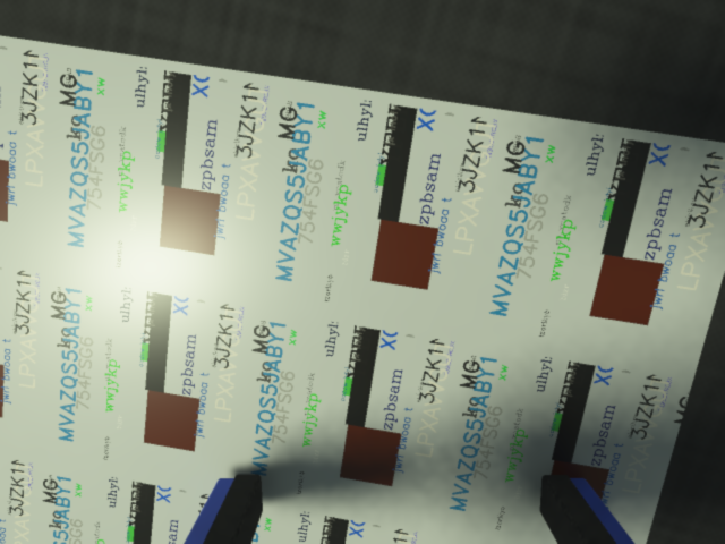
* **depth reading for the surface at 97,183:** 14.1 centimetres
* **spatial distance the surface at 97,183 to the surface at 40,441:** 9.6 centimetres
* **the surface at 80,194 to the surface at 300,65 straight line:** 8.3 centimetres
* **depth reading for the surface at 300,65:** 13.3 centimetres
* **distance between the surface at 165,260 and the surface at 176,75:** 5.8 centimetres
